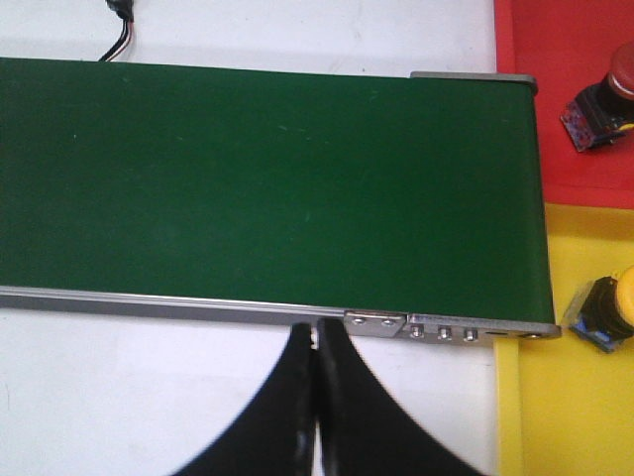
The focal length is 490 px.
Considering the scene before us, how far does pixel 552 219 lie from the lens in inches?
13.07

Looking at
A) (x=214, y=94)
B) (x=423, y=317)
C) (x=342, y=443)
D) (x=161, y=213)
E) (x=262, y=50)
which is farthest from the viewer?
(x=262, y=50)

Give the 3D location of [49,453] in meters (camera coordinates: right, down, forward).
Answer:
(-0.163, 0.139, 0.302)

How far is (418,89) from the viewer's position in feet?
1.012

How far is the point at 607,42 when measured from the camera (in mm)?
401

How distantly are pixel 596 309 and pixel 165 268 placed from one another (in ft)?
0.823

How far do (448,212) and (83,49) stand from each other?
330 millimetres

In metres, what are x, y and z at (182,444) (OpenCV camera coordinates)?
(-0.081, 0.134, 0.302)

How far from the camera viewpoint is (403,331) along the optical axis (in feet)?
0.961

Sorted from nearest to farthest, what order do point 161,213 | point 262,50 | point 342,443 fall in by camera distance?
point 342,443, point 161,213, point 262,50

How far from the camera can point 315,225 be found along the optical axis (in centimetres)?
27.8

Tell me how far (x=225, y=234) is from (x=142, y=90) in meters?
0.113

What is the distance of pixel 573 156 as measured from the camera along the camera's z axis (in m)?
0.364

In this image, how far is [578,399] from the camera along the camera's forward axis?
0.303m

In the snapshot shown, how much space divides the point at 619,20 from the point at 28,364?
1.708 ft

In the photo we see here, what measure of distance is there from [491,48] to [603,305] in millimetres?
226

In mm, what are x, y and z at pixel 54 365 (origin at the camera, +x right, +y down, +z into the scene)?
(-169, 90, 321)

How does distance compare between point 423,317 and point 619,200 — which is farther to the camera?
point 619,200

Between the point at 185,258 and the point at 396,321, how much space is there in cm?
12.1

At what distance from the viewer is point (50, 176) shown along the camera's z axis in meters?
0.293

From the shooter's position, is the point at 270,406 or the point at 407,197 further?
the point at 407,197

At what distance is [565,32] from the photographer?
405mm

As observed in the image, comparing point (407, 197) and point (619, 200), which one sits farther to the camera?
point (619, 200)
